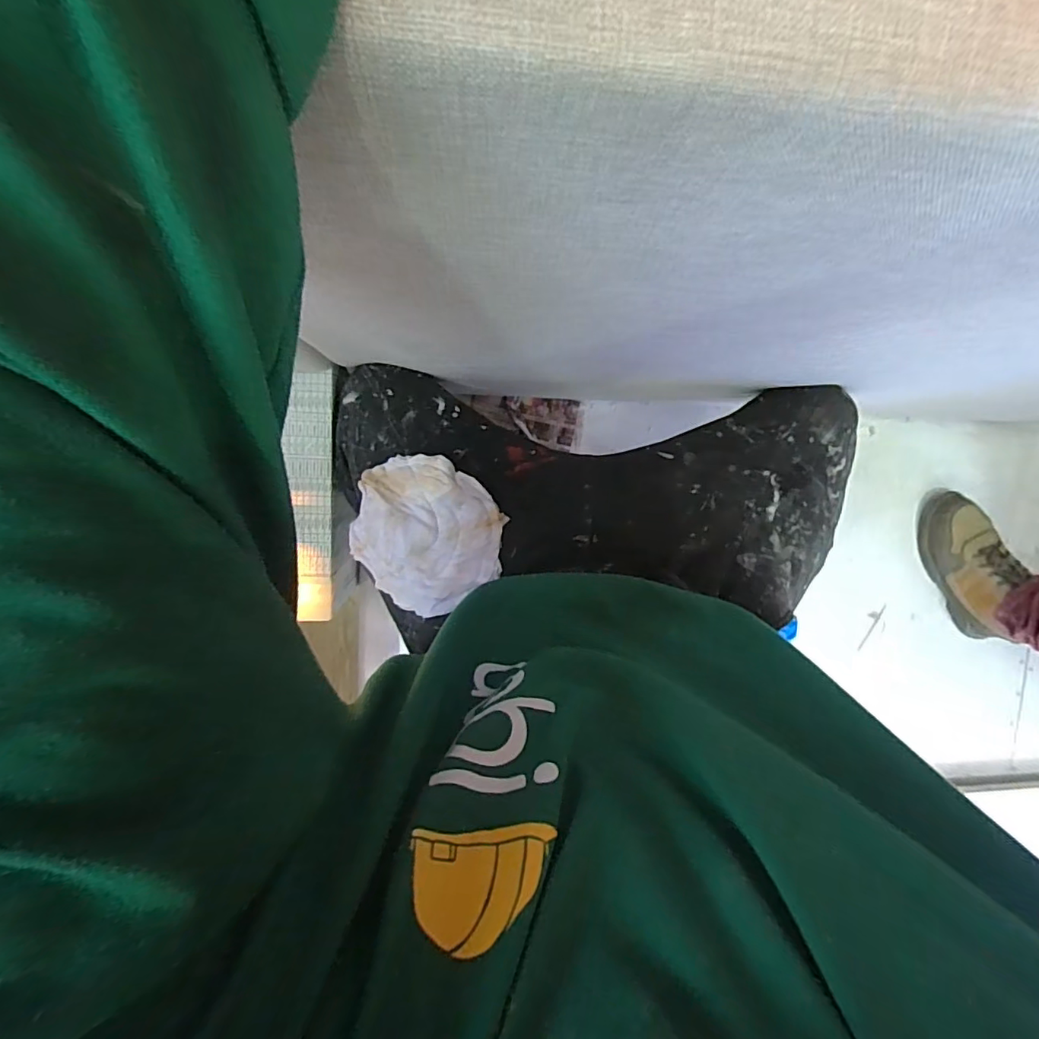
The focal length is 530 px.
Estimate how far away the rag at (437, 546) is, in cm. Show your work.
Edges: (425, 455), (425, 619)
True span ~ 17.8 cm
Apparent span = 619 - 455 = 164 px
Distance = focal length * true span / apparent span = 530 * 17.8 / 164 = 57.5 cm
